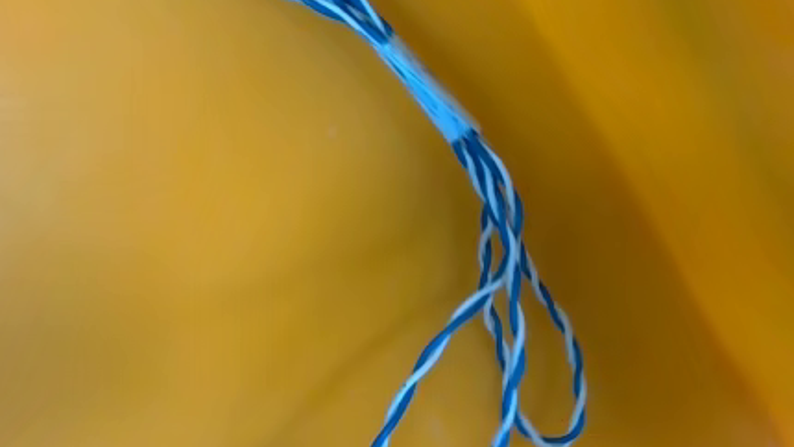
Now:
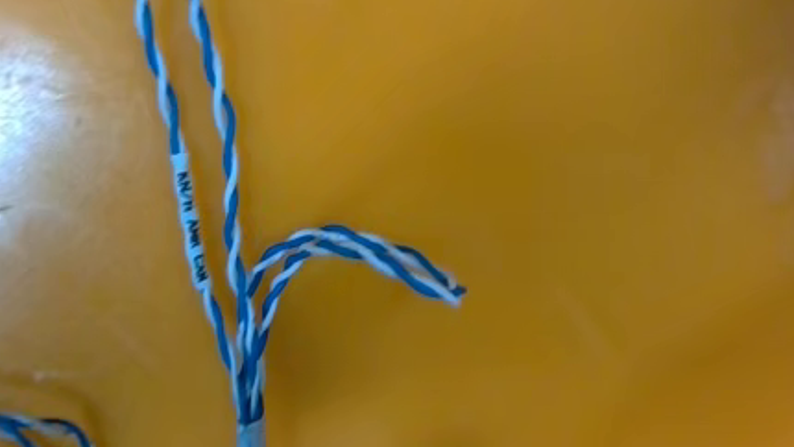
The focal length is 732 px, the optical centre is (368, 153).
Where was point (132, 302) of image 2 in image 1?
out of view
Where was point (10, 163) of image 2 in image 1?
out of view
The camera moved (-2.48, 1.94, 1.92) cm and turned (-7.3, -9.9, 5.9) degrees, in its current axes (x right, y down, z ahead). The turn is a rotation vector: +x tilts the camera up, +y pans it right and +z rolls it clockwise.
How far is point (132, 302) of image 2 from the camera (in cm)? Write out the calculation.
Same point in image 1: out of view, so can't triangulate
Depth by eye: about 12.2 cm
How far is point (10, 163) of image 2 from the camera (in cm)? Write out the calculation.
Same point in image 1: out of view, so can't triangulate
Depth by eye: about 11.4 cm
